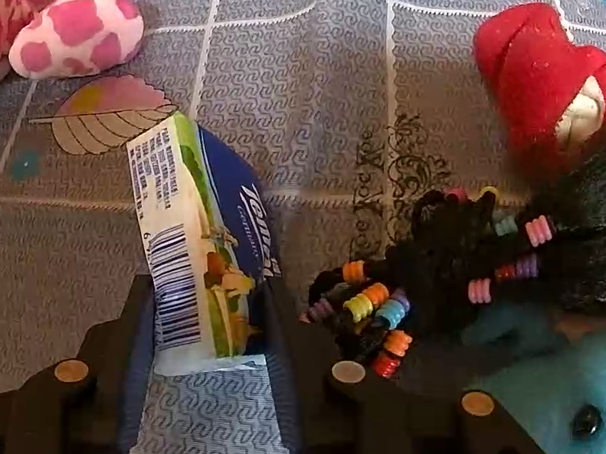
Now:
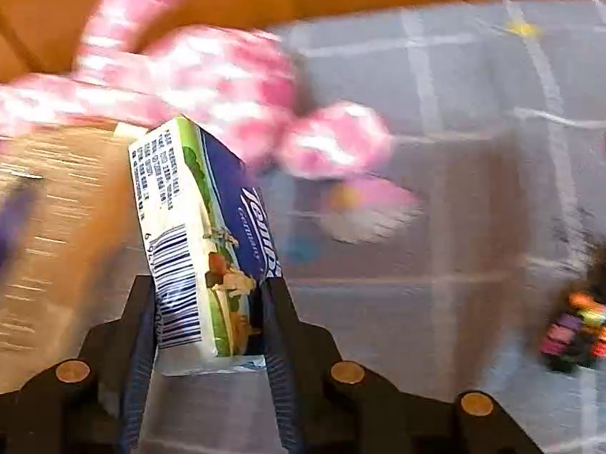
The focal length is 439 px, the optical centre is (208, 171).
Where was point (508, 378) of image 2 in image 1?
hidden
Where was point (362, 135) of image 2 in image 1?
[88, 22]
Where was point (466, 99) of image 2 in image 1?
out of view
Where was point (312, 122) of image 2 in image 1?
[44, 12]
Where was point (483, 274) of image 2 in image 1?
hidden
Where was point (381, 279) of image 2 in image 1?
[98, 201]
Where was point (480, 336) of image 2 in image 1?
hidden
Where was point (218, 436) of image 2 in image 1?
out of view
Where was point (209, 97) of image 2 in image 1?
out of view
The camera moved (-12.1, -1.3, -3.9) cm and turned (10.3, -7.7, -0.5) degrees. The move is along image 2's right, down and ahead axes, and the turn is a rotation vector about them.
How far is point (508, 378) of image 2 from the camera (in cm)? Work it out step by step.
In image 1: hidden, so can't triangulate
Depth by eye: about 16.2 cm
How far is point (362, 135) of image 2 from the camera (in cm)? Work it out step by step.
In image 1: (88, 22)
Lens distortion: too large to triangulate
Depth by eye: about 25.9 cm
